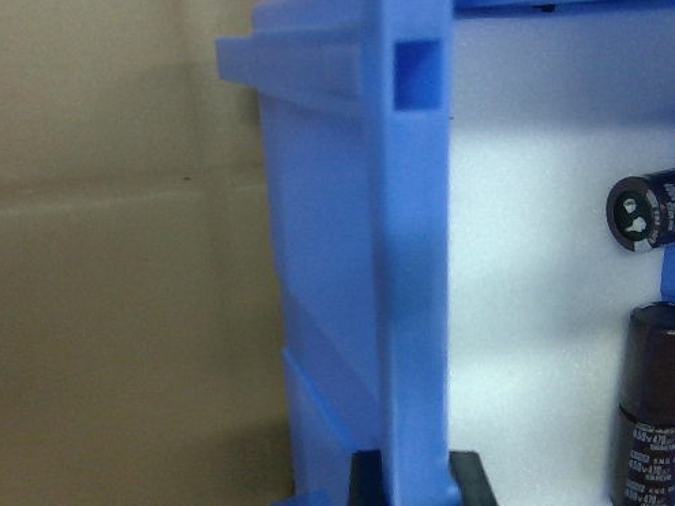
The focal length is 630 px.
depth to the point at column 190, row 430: 0.30 m.
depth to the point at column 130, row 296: 0.28 m.
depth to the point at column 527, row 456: 0.27 m.
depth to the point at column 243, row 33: 0.26 m.
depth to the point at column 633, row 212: 0.24 m.
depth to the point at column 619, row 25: 0.22 m.
